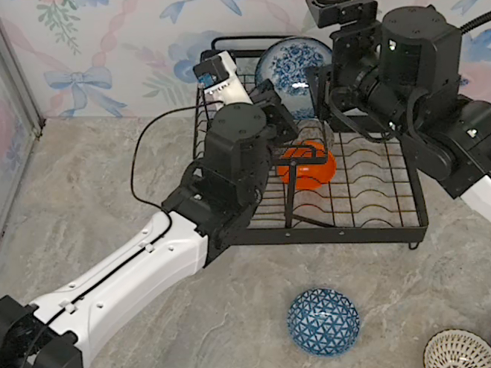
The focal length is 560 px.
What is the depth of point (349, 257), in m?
1.016
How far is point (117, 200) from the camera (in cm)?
109.3
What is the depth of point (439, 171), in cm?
49.9
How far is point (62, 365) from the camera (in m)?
0.427
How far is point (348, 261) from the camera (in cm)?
100.9
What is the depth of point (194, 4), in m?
1.046
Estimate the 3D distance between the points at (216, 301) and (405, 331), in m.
0.323
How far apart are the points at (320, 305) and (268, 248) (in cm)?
15.3
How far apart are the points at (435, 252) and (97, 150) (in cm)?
71.4
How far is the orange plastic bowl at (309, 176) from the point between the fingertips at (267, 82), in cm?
34.1
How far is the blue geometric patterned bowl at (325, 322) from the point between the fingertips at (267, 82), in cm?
41.1
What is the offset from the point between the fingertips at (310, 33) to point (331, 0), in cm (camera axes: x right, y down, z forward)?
2.1, -2.4, -5.3
